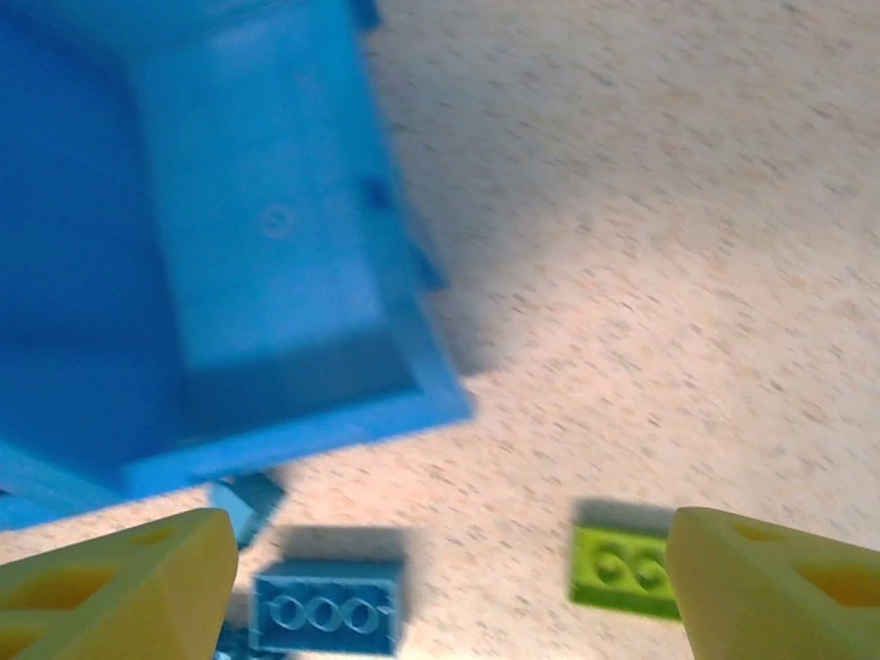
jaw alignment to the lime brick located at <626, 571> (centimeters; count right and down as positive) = +8, +12
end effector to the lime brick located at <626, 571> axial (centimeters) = 9
